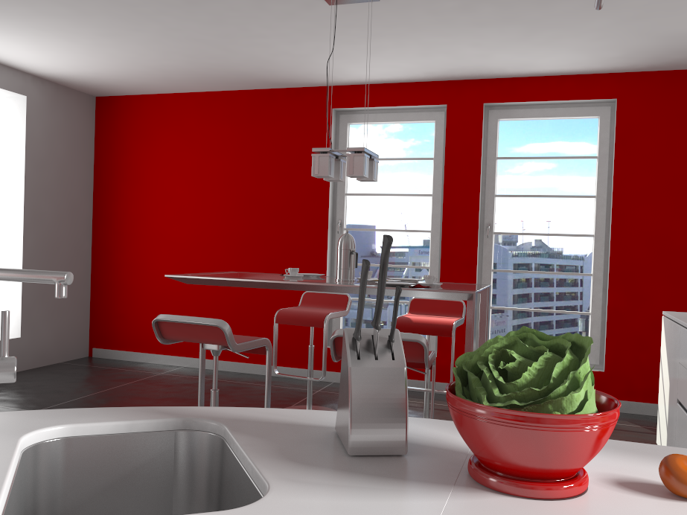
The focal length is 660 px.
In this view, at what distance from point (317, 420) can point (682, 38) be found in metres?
4.16

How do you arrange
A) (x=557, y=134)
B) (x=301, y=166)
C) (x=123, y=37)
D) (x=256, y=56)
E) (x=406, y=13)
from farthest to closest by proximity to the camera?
(x=301, y=166) → (x=557, y=134) → (x=256, y=56) → (x=123, y=37) → (x=406, y=13)

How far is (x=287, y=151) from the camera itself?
233 inches

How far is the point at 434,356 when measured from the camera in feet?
9.56

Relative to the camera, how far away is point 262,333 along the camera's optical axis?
6009 millimetres

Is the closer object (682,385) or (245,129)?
(682,385)

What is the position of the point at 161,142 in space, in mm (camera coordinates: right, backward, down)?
(-1753, -6325, -1105)

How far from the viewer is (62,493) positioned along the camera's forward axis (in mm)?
1071

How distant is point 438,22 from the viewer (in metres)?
4.11

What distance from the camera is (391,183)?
5.76 meters

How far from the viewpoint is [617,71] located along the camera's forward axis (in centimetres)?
505

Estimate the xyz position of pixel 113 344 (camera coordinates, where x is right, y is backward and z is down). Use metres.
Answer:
(-2.28, -6.50, 0.87)

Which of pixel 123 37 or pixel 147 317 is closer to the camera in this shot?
pixel 123 37

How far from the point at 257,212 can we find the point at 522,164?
235 cm

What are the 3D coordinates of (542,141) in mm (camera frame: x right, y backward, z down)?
(1615, -5380, -937)

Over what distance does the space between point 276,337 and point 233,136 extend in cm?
232

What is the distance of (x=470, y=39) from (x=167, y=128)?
3.17m

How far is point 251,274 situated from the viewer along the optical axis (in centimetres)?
411

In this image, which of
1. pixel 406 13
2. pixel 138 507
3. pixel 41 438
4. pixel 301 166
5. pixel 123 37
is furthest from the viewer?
pixel 301 166

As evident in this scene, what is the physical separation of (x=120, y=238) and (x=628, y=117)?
4672 millimetres

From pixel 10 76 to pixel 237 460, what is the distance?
555 cm

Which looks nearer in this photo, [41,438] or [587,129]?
[41,438]

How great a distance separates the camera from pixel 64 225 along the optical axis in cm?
620
